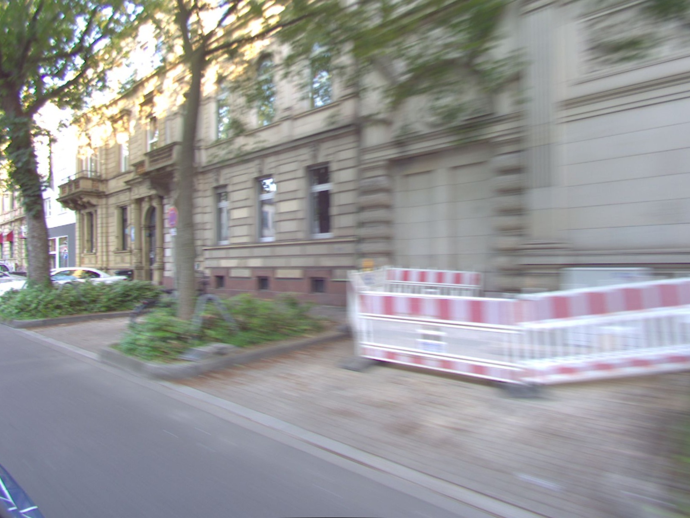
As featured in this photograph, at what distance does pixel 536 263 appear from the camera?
8.32m

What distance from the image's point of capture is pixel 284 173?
1350cm

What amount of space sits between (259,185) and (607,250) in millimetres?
10508

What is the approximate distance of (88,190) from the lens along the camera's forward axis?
2251 centimetres

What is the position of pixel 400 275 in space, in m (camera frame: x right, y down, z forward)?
(1.33, 0.38, 10.25)

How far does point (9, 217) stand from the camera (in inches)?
1398

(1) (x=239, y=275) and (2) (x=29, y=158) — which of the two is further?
(1) (x=239, y=275)

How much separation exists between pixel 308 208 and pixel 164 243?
28.6 ft

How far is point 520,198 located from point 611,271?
2241 mm

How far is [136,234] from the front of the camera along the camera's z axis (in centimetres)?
1992

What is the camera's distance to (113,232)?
72.5 feet

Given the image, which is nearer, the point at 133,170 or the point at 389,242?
the point at 389,242

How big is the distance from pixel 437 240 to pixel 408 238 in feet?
2.80

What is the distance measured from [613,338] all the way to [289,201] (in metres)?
10.1

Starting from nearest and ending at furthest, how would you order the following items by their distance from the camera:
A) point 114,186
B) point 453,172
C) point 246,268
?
1. point 453,172
2. point 246,268
3. point 114,186

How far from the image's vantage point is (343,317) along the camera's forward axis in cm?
998

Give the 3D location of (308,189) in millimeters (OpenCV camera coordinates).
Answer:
(-1102, -2035, 12998)

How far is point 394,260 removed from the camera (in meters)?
11.1

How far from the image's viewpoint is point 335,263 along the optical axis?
475 inches

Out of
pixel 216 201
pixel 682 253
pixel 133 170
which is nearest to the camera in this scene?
pixel 682 253

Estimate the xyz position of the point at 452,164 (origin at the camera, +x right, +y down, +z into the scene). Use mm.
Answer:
(2523, -2159, 10135)

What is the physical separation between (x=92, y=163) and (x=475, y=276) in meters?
22.8

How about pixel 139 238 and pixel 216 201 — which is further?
pixel 139 238
